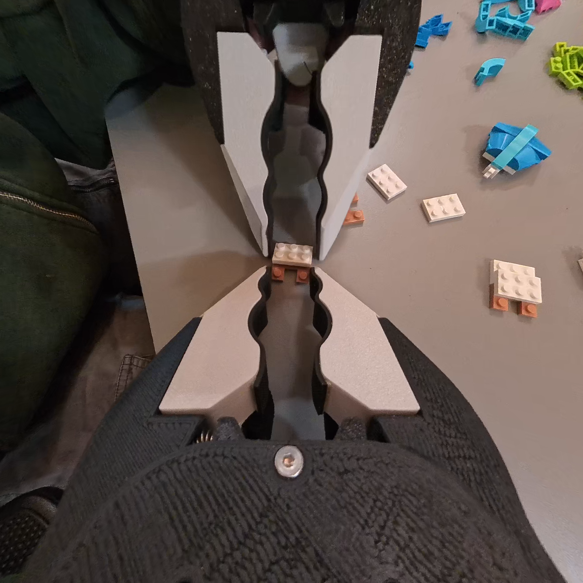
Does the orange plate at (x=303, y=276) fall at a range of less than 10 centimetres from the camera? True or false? false
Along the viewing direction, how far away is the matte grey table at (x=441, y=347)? 14.2 centimetres
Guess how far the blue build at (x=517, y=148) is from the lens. 16.3 centimetres
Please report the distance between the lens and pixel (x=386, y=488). 4.6 centimetres
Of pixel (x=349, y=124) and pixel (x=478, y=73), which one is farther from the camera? pixel (x=478, y=73)
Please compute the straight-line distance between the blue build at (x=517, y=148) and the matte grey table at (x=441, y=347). 14.4 centimetres
